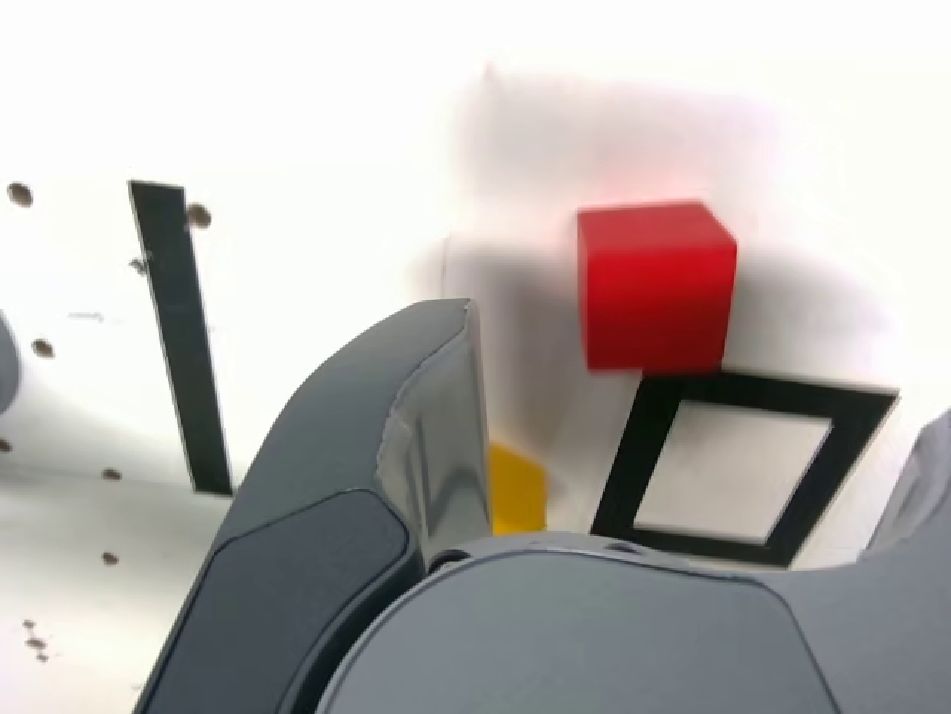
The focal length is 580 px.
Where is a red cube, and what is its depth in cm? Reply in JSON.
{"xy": [656, 264], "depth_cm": 15.7}
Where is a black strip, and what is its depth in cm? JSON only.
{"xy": [164, 234], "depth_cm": 20.7}
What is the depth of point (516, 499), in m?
0.232
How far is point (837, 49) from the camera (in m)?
0.162
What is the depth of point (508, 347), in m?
0.221
